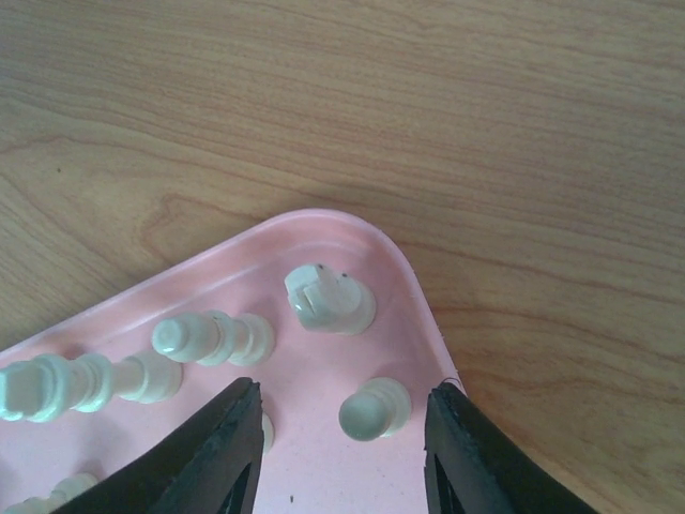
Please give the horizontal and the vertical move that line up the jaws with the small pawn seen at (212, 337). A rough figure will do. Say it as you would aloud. left: three centimetres and up: one centimetre
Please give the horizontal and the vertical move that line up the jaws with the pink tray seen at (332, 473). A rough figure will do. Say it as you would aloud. left: zero centimetres and down: four centimetres
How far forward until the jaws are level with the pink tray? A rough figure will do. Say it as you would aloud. one centimetre
